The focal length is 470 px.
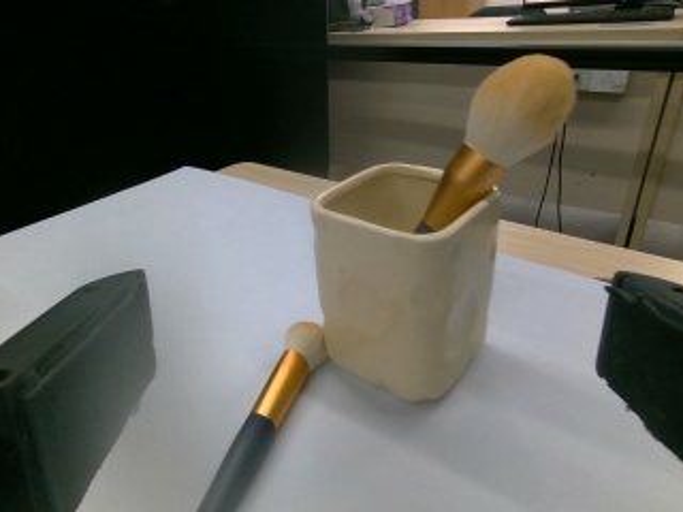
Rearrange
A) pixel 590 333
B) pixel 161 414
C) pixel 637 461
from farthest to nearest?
pixel 590 333 > pixel 161 414 > pixel 637 461

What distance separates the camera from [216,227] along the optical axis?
478mm

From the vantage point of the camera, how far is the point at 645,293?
0.249ft

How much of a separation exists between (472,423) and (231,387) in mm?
141

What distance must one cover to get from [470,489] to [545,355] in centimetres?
10.9

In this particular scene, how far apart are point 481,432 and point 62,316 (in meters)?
0.223

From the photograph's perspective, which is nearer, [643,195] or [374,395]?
[374,395]

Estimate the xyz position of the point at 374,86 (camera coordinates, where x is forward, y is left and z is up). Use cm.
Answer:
(165.4, -11.7, 60.6)

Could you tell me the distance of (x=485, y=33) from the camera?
1272 mm

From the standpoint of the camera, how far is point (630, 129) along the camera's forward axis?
4.116ft

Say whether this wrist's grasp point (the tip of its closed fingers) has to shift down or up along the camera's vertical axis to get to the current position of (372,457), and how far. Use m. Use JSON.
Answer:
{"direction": "down", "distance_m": 0.095}

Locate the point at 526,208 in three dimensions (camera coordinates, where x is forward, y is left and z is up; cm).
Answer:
(152.9, -60.4, 15.8)

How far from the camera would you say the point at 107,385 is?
0.233ft

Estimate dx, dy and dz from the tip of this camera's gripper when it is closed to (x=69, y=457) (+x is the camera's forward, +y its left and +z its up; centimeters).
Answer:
(-5.1, 4.3, -2.1)

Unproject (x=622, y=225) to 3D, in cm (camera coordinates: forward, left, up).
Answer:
(138.7, -83.2, 9.2)

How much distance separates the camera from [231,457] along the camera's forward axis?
0.728 feet

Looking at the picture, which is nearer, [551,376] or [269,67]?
[551,376]

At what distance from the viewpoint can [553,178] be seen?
4.681 feet

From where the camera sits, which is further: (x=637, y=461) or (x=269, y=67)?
(x=269, y=67)

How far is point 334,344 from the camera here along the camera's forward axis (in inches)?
10.78

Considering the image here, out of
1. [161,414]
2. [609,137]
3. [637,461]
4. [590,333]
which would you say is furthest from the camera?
[609,137]

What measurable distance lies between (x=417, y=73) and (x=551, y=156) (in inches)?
19.98

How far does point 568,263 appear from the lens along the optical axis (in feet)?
1.335

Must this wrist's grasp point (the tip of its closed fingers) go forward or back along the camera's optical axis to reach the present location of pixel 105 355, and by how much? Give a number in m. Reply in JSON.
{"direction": "back", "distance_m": 0.042}

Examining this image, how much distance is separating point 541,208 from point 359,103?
2.445 ft

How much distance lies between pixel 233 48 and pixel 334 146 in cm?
65.0

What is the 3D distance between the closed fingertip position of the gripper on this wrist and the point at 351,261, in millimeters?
117
